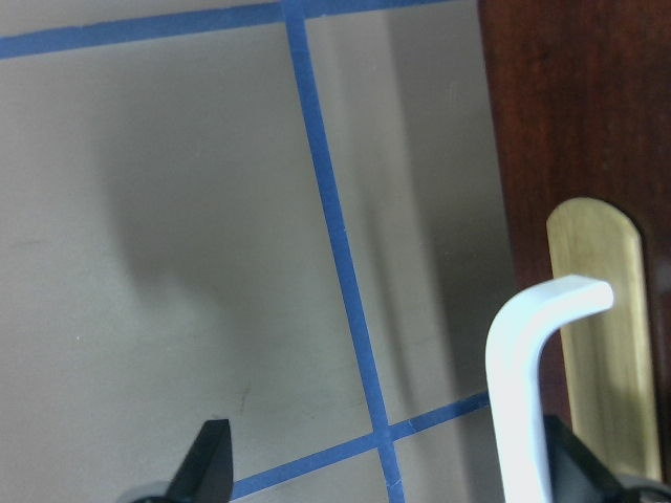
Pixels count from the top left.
### How should I move — left/right, up/down — so the gripper aims at the white handle at (x=523, y=397)? Write numbers in words.
Right: four centimetres; up: two centimetres

### Where along the depth axis is the white handle at (x=523, y=397), counting from the camera? Write numbers in words.
Thirteen centimetres

